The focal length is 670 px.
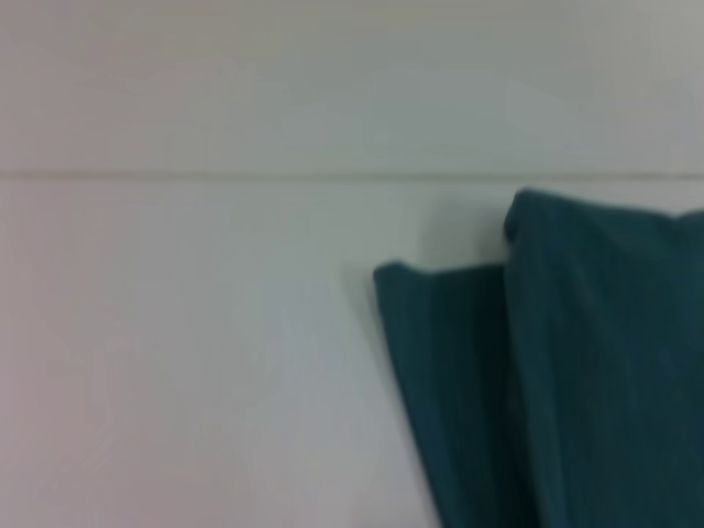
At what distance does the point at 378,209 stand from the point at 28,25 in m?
0.210

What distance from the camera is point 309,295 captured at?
27.6 cm

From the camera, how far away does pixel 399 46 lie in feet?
1.301

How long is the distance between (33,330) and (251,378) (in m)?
0.081

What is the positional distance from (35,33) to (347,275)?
0.213 metres

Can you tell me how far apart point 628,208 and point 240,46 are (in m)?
0.222

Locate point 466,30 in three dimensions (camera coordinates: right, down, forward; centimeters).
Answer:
(7.6, -14.8, 42.0)

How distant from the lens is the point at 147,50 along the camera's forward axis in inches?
14.04

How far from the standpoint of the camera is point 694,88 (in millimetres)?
422

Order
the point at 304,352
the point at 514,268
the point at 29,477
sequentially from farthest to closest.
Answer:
the point at 514,268 > the point at 304,352 > the point at 29,477

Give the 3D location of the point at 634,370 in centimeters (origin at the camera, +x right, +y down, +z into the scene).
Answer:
(11.7, 4.2, 27.5)

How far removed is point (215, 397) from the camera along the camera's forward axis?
24.3 cm

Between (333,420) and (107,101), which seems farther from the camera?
(107,101)

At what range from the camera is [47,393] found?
0.767ft

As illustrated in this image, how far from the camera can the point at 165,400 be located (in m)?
0.239

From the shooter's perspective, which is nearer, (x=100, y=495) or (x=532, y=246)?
(x=100, y=495)

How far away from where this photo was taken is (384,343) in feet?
0.878

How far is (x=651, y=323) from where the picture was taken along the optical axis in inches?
11.53

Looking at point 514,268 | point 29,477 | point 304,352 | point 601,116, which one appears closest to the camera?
point 29,477

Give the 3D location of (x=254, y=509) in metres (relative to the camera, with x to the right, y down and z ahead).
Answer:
(-0.029, 0.079, 0.221)

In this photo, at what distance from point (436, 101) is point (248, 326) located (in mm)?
180

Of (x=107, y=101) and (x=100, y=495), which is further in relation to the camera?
(x=107, y=101)

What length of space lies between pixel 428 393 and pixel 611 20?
12.96 inches
